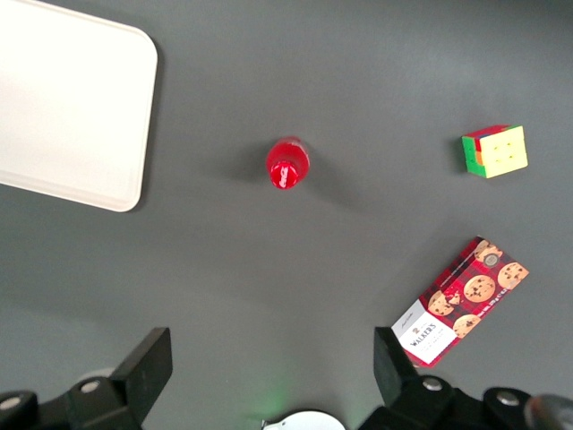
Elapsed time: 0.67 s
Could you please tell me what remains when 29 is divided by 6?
A remainder of 5
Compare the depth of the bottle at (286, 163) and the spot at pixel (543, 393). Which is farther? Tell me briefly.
The spot at pixel (543, 393) is the farther one.
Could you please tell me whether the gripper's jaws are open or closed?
The gripper's jaws are open.
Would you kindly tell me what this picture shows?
A robot gripper is seen from above a grey surface holding a white tray, a red bottle-like object, a colourful puzzle cube and a box of cookies.
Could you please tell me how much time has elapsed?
The elapsed time is 0.67 s.
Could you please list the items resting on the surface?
White tray, red bottle-like object, puzzle cube, cookie box
